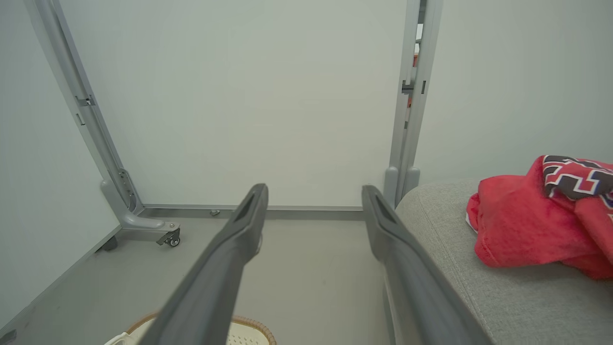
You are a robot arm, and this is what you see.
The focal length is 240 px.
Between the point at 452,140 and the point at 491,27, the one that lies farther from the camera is the point at 452,140.
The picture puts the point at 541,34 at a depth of 21 in.
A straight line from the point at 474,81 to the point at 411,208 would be 16 in long.
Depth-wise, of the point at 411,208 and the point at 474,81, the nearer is the point at 411,208.
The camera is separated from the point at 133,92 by 27 in.
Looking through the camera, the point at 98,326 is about 22 in away.
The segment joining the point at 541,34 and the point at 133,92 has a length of 43 in.
